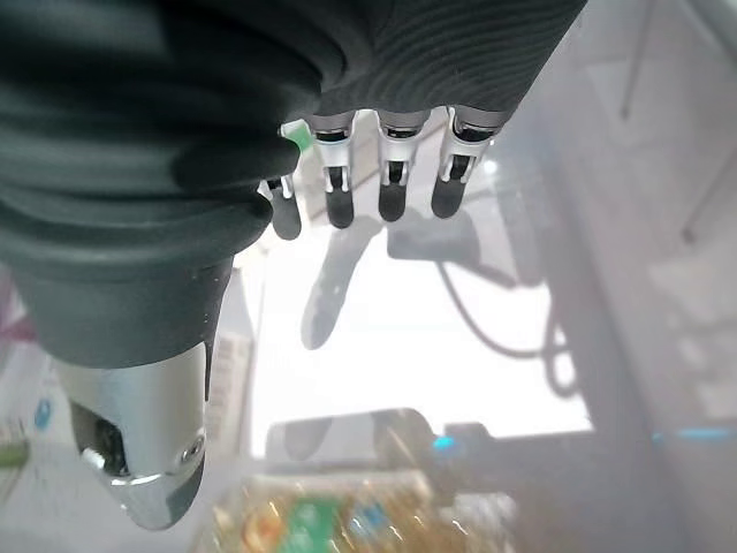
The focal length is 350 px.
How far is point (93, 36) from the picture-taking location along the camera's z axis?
0.039 meters

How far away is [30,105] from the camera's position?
40 mm

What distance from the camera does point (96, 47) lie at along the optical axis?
39 millimetres

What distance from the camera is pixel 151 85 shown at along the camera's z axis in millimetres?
44

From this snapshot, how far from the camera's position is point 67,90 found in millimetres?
41

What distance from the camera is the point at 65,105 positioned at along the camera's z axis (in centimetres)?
4.2

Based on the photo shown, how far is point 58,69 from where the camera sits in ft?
0.129

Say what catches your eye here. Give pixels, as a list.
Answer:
- clear box [334, 519]

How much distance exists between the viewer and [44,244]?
50mm
